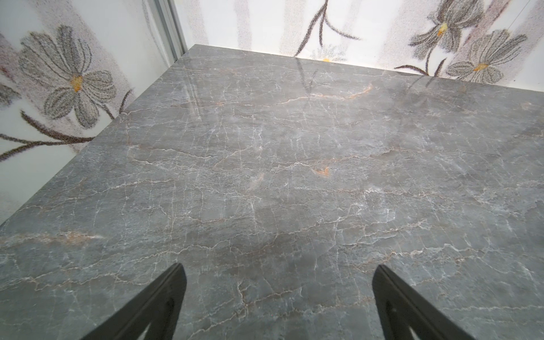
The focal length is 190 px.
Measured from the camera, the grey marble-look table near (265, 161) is 0.219 meters away.
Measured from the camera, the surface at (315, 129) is 0.255 meters away.
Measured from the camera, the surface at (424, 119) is 0.283 meters away.
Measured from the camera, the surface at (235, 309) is 0.137 meters away.
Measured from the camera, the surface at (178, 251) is 0.160 meters away.
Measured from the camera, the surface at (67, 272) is 0.148 meters away.
